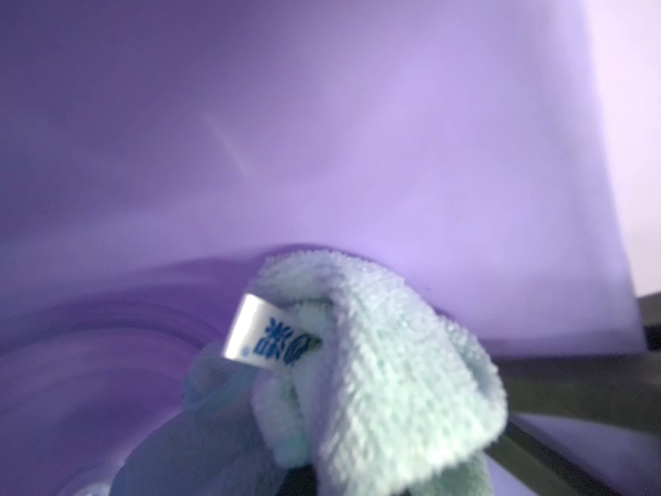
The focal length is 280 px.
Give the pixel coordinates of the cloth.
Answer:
(398, 387)

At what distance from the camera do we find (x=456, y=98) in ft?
0.157

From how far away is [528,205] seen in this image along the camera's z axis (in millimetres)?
54

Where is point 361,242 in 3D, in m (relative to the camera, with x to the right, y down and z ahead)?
(0.007, -0.001, 0.061)

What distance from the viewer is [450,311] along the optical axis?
6.3 centimetres

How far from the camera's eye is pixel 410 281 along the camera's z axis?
62 millimetres

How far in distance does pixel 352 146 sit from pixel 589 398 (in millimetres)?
72

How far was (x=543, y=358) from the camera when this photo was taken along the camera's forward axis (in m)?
0.061

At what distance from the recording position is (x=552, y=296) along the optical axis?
5.7 centimetres

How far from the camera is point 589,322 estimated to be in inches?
2.28

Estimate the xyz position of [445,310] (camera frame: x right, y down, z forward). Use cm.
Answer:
(2.7, 1.3, 6.3)

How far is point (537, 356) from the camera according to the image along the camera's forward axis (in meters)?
0.062

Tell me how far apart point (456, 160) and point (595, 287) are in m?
0.039

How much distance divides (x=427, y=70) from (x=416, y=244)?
3.1 centimetres
